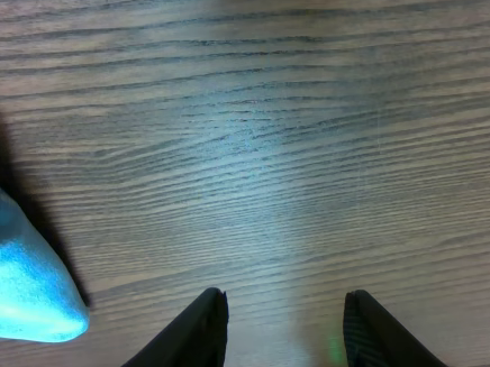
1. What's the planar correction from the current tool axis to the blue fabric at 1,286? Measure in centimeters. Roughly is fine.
14 cm to the left, 5 cm down
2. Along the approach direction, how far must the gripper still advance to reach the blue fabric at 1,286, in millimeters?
~67 mm
